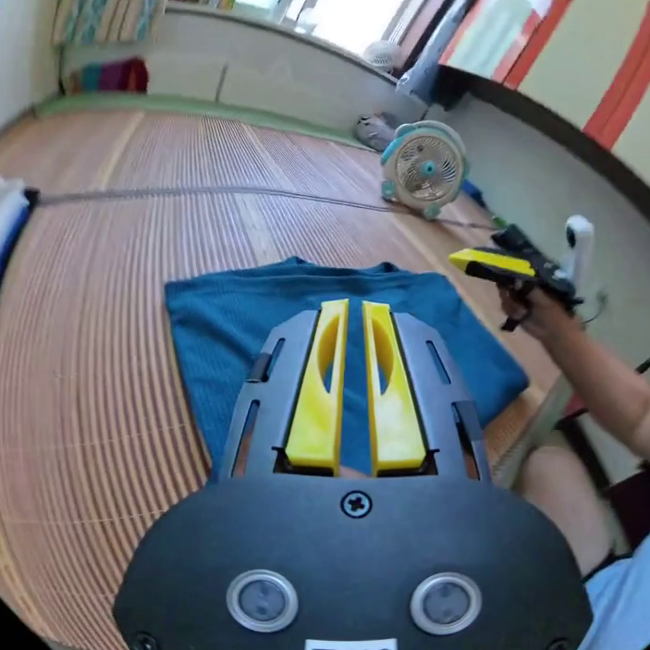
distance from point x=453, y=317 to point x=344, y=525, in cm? 56.3 cm
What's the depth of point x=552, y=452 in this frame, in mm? 361 mm
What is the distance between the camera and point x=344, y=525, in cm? 4.5 cm
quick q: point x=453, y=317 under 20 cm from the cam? no
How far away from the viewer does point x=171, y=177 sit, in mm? 495 mm
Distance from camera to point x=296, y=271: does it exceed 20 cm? yes
